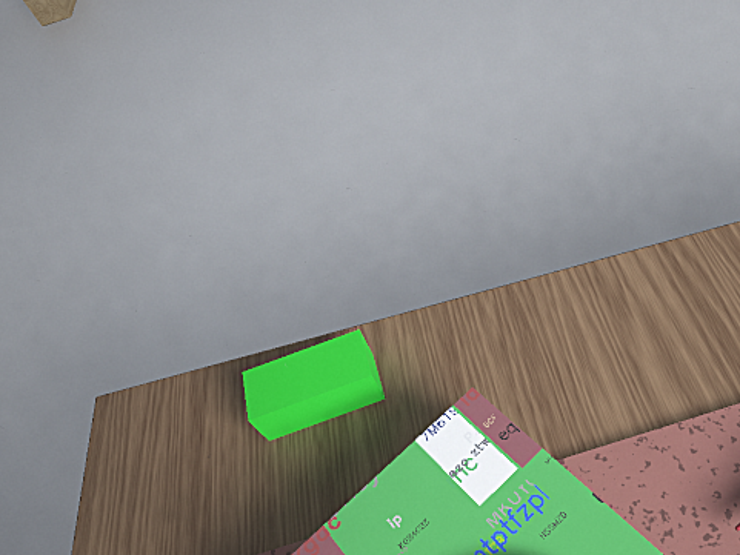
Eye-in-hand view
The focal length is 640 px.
[request] Looking at this photo, is the point at (248,311) or the block at (311,386) farther from where the picture was taken?
(a) the block at (311,386)
(b) the point at (248,311)
[reply] b
[request] What's the range from the camera to the point at (216,418)?
(a) 34 cm
(b) 21 cm
(c) 55 cm
[reply] a
[request] Relative to the point at (579,240), how far back does the point at (185,19) sit?
(a) 95 cm
(b) 284 cm
(c) 164 cm
(d) 55 cm
[reply] a
[request] In this picture, how far from the camera is the point at (510,534)?
(a) 23 cm
(b) 49 cm
[reply] a
[request] Checking: how far is the point at (613,132) from my camera right now?
(a) 199 cm
(b) 129 cm
[reply] b
[request] What's the depth of the point at (143,362) in this frame?
(a) 79 cm
(b) 127 cm
[reply] b
